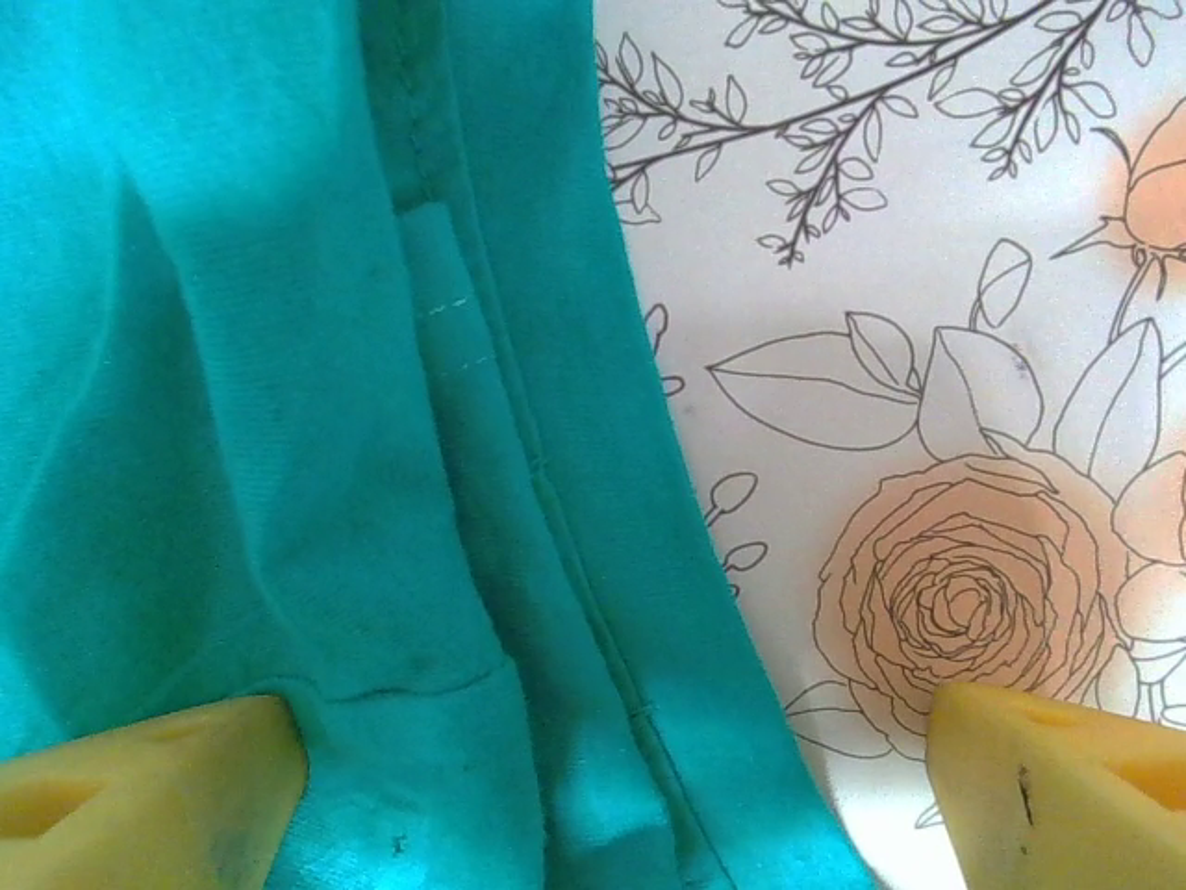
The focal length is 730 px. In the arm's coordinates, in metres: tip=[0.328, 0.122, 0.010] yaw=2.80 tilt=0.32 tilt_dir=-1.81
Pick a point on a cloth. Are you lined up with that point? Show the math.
Cloth: at (340, 455)
Going straight down, the gripper lands at: (607, 720)
Offset right in the picture ≈ -0.027 m
Offset up in the picture ≈ 0.037 m
Picture right, in the arm's axes = (cos(yaw), sin(yaw)) = (cos(2.80), sin(2.80)) = (-0.942, 0.335)
Picture up, in the arm's axes = (-sin(yaw), cos(yaw)) = (-0.335, -0.942)
Move = offset right × picture right + offset up × picture up = -0.027 × (-0.942, 0.335) + 0.037 × (-0.335, -0.942) = (0.013, -0.044) m
Goal = tip + move = (0.328, 0.122) + (0.013, -0.044) = (0.341, 0.078) m
Distance to move = √(0.013² + (-0.044)²) = 0.046 m
Lined up (within 0.02 m)? 0.046 ≥ 0.02, so no
